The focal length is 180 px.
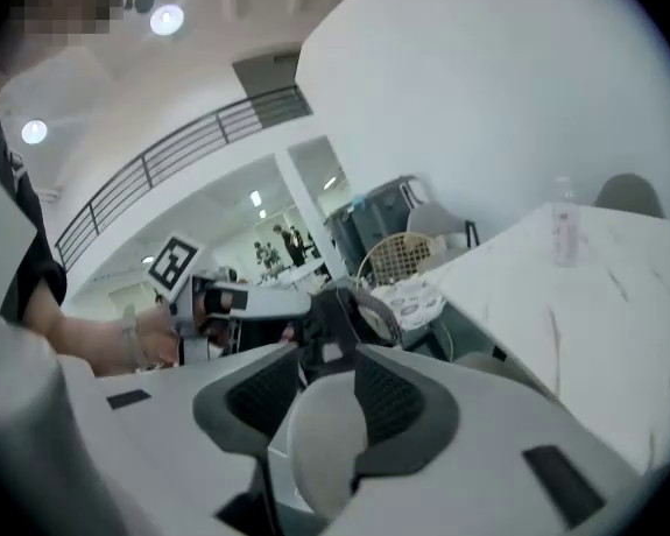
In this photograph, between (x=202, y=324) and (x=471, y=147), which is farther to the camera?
(x=471, y=147)

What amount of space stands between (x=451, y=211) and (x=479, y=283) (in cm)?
147.3

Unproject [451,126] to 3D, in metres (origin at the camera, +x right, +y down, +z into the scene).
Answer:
(0.931, -1.095, 0.989)

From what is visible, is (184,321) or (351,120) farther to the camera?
(351,120)

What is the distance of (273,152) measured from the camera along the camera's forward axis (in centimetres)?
240.6

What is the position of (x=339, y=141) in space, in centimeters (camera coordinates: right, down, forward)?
(8.7, -197.3, 235.9)

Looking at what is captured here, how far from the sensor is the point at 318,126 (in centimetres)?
250.1

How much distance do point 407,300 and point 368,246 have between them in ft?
3.007

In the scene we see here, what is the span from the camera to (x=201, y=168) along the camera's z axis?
2107mm

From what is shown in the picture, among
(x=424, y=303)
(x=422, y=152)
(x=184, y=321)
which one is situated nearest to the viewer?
(x=184, y=321)

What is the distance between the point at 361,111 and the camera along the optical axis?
1.630 meters

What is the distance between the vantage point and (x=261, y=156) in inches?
93.29

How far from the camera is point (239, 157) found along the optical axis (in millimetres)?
2269

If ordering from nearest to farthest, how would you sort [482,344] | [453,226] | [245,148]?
[482,344] → [453,226] → [245,148]

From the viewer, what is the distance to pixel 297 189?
264.2 centimetres

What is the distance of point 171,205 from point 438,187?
366.1 centimetres

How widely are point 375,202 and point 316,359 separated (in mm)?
1213

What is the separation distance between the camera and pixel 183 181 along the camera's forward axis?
204.9 centimetres

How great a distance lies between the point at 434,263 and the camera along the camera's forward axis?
114.0 centimetres

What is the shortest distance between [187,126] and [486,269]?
4.113m

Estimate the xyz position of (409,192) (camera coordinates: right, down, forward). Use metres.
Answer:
(0.648, -0.642, 1.372)

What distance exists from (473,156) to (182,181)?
3702 mm

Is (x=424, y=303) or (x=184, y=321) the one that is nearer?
(x=184, y=321)
